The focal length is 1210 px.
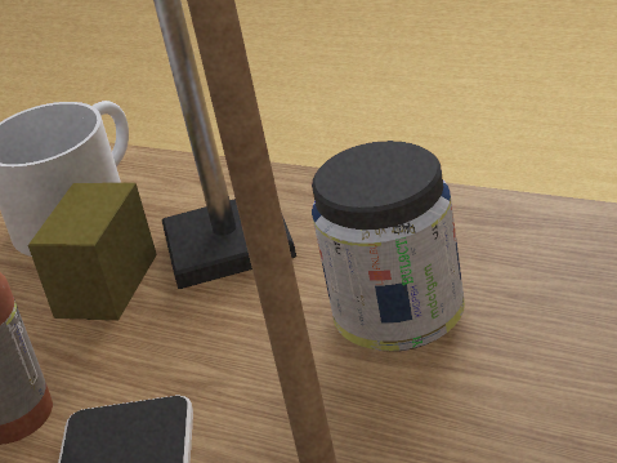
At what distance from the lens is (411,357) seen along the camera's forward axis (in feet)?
2.319

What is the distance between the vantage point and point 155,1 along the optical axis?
727mm

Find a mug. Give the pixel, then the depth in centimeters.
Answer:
[56, 174], 82.5 centimeters

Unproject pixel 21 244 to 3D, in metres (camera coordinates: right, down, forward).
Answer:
(-0.208, 0.009, 0.866)

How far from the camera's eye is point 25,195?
832 mm

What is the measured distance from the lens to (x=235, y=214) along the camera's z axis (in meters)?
0.839

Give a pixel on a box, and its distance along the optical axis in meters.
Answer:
(93, 250), 0.753 meters

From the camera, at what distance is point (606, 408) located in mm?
648

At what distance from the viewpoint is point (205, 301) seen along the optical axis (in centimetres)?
78.6

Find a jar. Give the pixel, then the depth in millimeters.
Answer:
[388,245], 664 millimeters

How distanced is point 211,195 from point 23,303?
5.95 inches

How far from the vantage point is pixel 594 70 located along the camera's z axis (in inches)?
111.67

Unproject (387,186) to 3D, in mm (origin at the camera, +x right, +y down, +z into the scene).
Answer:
(43, -25, 670)

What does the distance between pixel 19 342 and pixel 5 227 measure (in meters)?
0.242

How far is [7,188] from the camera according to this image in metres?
0.835
